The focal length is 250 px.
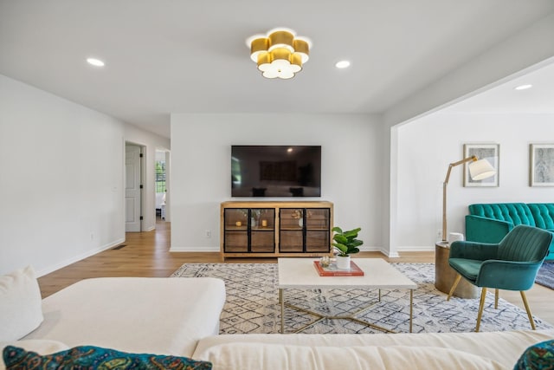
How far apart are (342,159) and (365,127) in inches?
26.6

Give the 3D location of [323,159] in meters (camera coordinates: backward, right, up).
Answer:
(-4.36, 0.80, 0.45)

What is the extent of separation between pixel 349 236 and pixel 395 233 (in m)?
2.41

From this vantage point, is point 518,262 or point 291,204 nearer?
point 518,262

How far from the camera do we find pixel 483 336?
1.01 m

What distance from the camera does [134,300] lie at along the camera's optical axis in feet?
4.84

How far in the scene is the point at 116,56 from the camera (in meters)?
2.30

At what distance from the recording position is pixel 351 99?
354cm

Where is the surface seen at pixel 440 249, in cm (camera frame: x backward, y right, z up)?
(-273, 177, -69)

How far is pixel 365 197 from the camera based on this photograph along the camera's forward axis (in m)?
4.38

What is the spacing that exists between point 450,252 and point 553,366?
89.5 inches

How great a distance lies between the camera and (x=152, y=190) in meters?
6.23

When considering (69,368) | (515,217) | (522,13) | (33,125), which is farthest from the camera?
(515,217)

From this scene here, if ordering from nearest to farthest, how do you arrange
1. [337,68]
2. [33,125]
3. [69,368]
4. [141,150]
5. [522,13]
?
[69,368]
[522,13]
[337,68]
[33,125]
[141,150]

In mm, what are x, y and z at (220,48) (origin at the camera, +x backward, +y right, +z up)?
(-2166, -488, 1170)

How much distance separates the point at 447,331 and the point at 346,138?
3.09 metres

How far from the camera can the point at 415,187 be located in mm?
4273

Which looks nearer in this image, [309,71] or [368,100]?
[309,71]

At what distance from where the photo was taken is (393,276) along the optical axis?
202 cm

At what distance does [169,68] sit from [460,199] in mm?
4767

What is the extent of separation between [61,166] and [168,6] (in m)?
3.12

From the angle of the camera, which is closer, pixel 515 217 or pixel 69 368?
pixel 69 368

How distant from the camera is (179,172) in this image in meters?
4.30
